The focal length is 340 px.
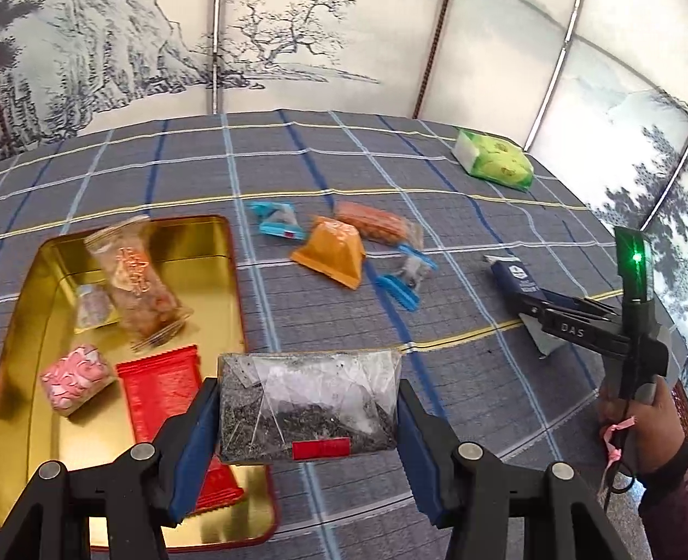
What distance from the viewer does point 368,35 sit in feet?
1.97

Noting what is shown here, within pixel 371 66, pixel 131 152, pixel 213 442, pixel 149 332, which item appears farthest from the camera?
pixel 371 66

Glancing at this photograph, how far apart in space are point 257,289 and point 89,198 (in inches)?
10.33

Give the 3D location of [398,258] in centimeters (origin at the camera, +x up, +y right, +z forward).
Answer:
(2.2, 5.6, 33.9)

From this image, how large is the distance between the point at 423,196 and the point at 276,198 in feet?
0.64

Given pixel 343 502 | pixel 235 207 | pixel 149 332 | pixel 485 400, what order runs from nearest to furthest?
pixel 343 502 → pixel 149 332 → pixel 485 400 → pixel 235 207

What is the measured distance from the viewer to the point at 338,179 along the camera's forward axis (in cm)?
41.9

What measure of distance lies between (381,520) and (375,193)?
1.164ft

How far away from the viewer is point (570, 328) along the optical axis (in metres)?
0.23

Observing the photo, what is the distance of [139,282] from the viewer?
0.690 ft

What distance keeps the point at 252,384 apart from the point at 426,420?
0.05 metres

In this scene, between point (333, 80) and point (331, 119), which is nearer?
point (331, 119)

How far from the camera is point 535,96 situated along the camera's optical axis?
825 mm

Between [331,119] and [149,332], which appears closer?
[149,332]

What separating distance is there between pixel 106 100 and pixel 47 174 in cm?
25.7

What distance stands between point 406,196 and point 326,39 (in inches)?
17.62

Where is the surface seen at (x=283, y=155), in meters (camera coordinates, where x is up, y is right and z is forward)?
(0.173, -0.081, 0.442)

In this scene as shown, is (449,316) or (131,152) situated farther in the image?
(131,152)

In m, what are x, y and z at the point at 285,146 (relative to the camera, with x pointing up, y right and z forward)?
(0.197, -0.082, 0.464)

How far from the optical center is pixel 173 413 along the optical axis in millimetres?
177

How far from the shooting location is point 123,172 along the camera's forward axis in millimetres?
362

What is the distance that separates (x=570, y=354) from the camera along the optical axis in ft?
0.99

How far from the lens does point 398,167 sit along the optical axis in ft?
1.58
